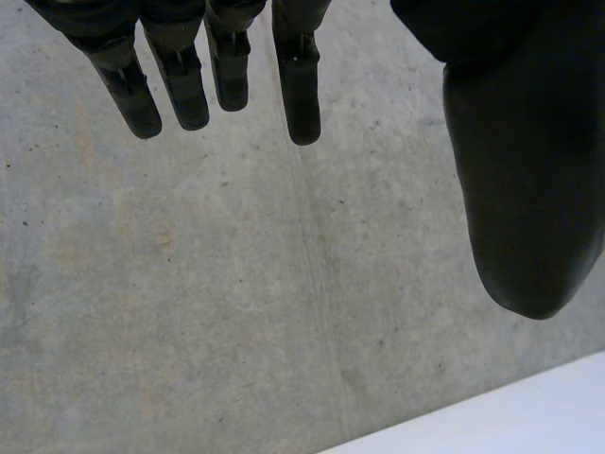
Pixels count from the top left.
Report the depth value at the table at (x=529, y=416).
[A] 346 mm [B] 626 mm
B

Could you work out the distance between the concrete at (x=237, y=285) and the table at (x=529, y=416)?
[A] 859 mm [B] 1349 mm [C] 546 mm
C

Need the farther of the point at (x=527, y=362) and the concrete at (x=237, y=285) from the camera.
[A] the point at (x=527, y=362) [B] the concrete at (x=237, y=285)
A

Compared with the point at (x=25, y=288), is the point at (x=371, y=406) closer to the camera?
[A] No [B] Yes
A

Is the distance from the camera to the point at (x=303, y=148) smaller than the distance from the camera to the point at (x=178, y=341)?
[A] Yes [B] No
B

